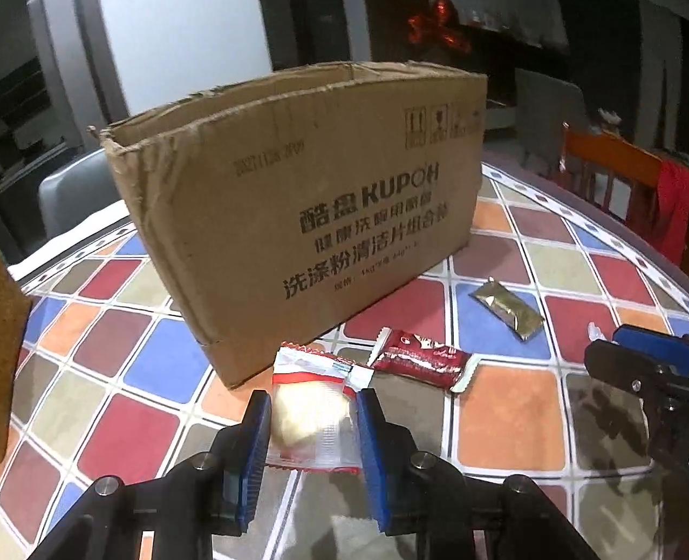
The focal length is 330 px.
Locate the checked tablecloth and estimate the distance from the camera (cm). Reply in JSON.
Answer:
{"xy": [505, 423], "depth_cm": 15.7}

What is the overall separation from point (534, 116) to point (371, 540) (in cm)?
155.0

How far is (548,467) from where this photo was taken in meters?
0.133

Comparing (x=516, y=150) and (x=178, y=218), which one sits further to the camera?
(x=516, y=150)

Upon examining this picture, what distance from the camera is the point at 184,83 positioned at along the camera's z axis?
3.241 feet

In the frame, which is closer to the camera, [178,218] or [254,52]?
[178,218]

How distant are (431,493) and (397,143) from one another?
159mm

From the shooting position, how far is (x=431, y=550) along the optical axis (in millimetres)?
44

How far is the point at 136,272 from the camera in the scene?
0.978 feet

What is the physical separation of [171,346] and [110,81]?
1204 mm

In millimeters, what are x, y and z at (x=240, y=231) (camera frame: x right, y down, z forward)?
(-44, -21, 136)

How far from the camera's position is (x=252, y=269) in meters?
0.150

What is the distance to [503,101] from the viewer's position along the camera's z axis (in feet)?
8.610

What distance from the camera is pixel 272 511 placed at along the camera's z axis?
0.130m

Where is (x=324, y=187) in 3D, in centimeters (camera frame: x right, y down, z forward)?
(-0.9, -4.3, 15.2)

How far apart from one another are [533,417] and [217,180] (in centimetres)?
20.0

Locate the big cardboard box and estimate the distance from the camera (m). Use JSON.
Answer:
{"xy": [300, 202], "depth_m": 0.148}

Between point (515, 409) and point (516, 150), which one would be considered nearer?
point (515, 409)

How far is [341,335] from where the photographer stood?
0.707 ft
